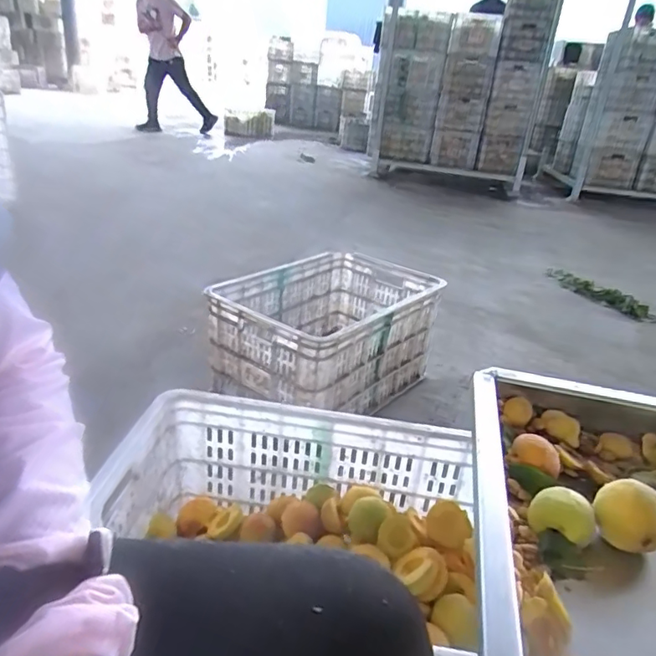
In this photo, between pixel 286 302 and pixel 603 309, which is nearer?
pixel 286 302

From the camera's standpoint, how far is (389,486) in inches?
33.52

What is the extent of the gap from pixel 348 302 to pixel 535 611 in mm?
1322

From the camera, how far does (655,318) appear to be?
2.064 m

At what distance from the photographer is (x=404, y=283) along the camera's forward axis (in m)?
1.488

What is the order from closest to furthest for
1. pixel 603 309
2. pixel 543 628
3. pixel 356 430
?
pixel 543 628 < pixel 356 430 < pixel 603 309

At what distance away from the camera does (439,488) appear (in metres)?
0.835

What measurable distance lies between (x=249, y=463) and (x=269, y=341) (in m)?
0.317

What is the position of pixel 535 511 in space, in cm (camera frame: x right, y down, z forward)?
(17.6, 15.6, 45.1)

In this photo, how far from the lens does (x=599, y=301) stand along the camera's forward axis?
2203mm

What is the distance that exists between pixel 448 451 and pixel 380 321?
0.444 m

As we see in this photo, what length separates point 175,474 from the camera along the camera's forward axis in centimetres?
87.3

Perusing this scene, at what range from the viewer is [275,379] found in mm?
1149

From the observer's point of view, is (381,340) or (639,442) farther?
(381,340)

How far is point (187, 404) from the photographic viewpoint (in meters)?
0.820

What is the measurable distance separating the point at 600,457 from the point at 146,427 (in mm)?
571

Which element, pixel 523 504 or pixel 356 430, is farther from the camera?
pixel 356 430

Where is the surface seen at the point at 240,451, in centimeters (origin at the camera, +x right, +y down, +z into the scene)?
(-14.1, 19.9, 85.8)

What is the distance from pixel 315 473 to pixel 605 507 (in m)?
0.500

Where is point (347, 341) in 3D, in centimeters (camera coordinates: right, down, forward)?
(4.1, 2.9, 110.6)

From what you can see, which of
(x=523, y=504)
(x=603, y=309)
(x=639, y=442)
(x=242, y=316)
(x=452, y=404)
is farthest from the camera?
(x=603, y=309)

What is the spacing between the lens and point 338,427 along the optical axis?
80.6 centimetres

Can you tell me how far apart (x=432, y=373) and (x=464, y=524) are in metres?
0.766
